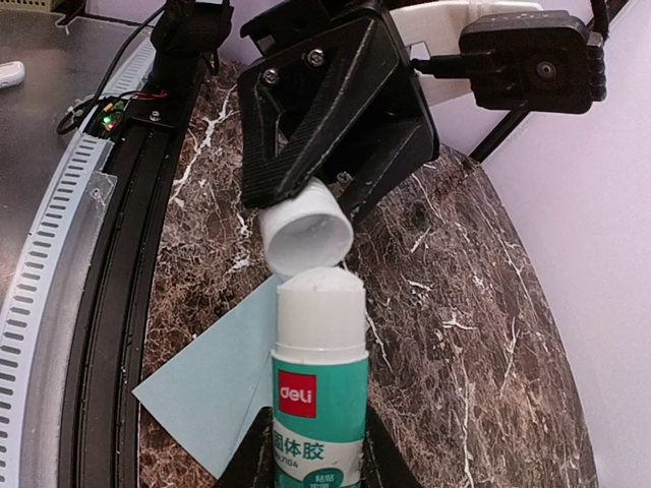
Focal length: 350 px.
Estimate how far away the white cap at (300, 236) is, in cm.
9.4
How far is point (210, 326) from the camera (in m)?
0.285
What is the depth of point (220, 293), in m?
0.307
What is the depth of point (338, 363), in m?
0.071
